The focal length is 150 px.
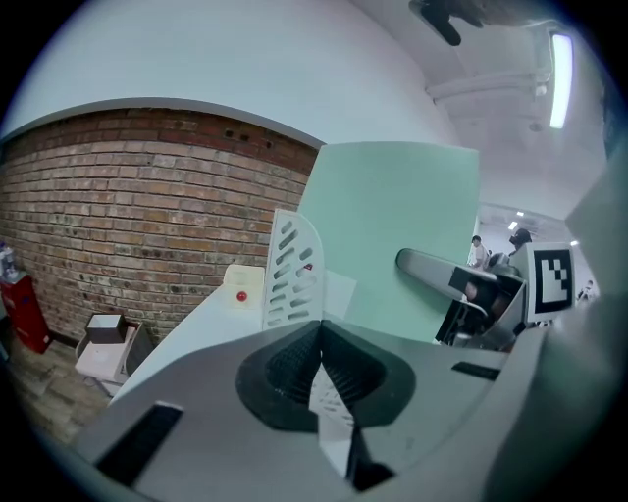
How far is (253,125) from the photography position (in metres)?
0.542

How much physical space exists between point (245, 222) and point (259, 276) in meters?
0.318

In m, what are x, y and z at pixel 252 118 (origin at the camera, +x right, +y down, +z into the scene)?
(-0.262, -0.535, 0.456)

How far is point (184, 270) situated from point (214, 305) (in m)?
0.368

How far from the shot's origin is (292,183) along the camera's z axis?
2.366 ft

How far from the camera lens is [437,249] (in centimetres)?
12.6

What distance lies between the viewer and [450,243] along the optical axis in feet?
0.392

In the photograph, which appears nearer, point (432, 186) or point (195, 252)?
point (432, 186)

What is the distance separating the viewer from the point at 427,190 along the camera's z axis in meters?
0.143

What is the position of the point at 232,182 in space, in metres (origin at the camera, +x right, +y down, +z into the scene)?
(-0.383, -0.300, 0.580)

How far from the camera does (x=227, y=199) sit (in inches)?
23.23

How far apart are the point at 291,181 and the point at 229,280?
55.8cm

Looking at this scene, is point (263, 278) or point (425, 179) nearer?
point (425, 179)

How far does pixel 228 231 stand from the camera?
628mm

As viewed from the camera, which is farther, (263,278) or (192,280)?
(192,280)

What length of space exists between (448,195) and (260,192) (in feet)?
2.316

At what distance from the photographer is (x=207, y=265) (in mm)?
612
